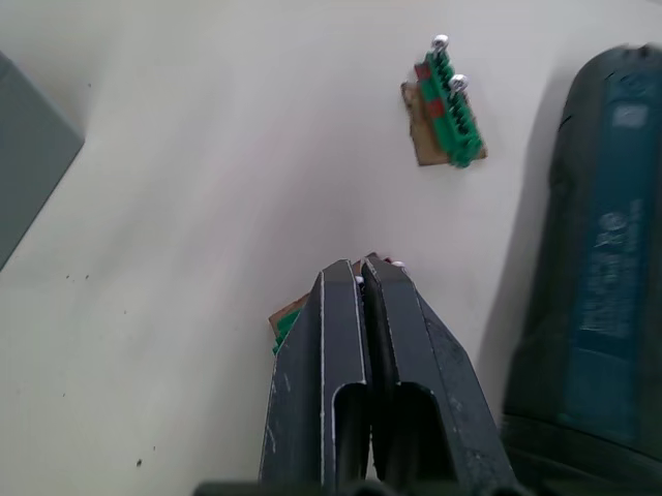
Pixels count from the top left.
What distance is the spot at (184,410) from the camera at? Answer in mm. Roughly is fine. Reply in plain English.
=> The spot at (184,410) sits 122 millimetres from the camera.
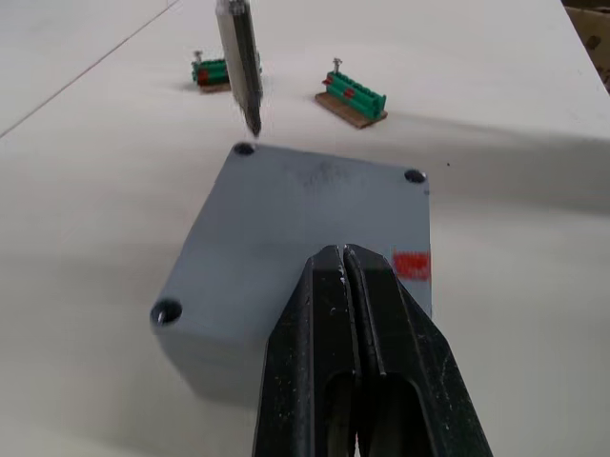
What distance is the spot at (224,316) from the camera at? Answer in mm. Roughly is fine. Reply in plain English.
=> The spot at (224,316) sits 95 millimetres from the camera.
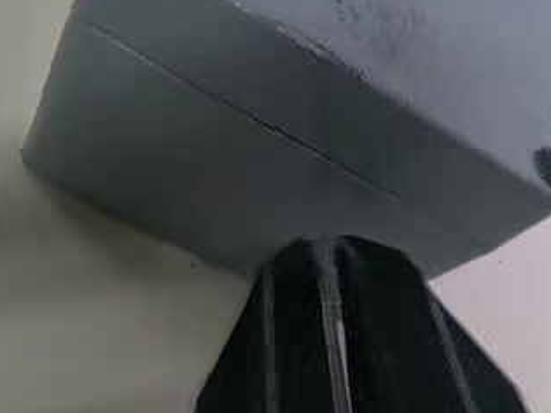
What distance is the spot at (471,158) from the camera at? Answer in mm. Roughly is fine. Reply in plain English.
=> The spot at (471,158) sits 94 millimetres from the camera.
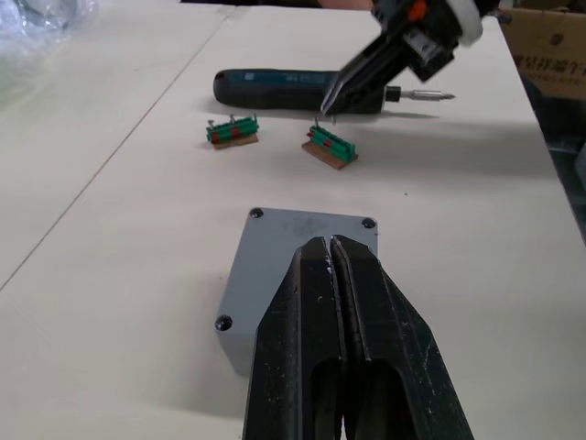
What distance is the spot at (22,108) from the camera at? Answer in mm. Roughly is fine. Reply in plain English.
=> The spot at (22,108) sits 369 millimetres from the camera.
